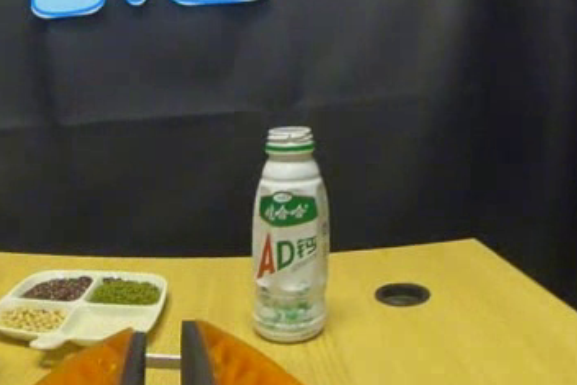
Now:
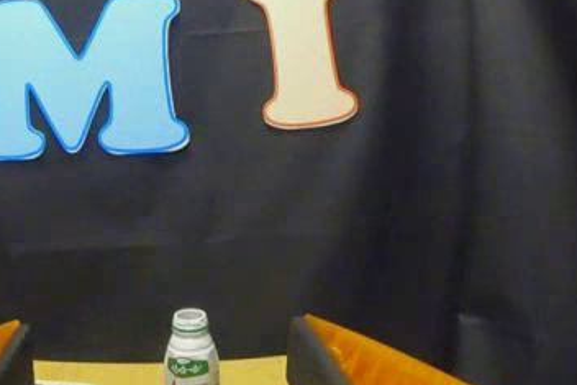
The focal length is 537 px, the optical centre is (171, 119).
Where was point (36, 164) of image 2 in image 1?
[95, 21]
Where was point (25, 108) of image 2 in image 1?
out of view
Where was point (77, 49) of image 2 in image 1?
out of view
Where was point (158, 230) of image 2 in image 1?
[237, 95]
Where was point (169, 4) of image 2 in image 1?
out of view
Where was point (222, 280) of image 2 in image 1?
hidden
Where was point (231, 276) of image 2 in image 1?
[324, 152]
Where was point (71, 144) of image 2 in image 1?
out of view
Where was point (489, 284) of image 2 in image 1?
out of view
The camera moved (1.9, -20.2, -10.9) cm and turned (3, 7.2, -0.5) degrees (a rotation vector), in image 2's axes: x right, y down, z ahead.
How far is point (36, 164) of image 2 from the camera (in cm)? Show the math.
Match in image 1: (95, 21)
Lens distortion: too large to triangulate
Depth by eye ≈ 84.2 cm
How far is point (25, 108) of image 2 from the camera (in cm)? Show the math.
Match in image 1: out of view, so can't triangulate
Depth by eye ≈ 84.6 cm
